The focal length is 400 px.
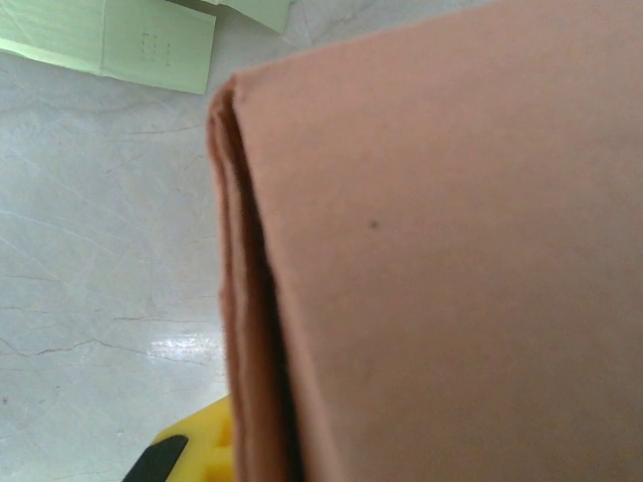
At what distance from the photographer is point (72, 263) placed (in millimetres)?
197

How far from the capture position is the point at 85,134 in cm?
18.3

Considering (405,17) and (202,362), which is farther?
(202,362)

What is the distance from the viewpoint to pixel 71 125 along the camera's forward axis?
0.594 feet

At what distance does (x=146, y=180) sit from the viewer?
0.195 metres

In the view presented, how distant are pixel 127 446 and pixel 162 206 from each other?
5.78 inches

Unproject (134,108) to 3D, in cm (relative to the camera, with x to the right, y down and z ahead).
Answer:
(-8.6, -6.3, 18.5)

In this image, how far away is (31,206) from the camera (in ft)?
0.611

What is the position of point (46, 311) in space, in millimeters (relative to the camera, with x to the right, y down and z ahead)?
(-138, 36, 201)

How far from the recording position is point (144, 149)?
0.191m

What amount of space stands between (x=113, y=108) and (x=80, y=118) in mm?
15

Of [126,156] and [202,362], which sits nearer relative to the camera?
[126,156]

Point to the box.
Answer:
(432, 252)

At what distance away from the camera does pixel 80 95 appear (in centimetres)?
17.9

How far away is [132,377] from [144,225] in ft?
0.290

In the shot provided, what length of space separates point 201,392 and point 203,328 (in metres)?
0.042

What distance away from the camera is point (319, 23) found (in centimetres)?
19.4
